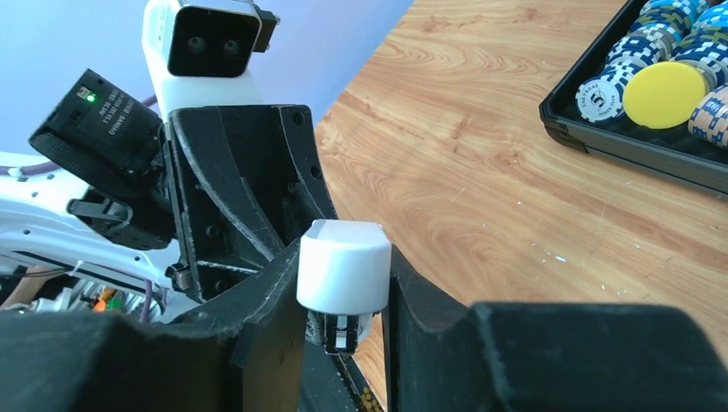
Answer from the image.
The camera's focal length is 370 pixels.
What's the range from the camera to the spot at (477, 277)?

around 0.351 m

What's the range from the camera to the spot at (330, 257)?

around 0.099 m

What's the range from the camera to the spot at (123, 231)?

around 0.279 m

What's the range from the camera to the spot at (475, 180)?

around 0.407 m

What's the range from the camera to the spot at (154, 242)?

around 0.293 m

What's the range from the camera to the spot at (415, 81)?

around 0.568 m

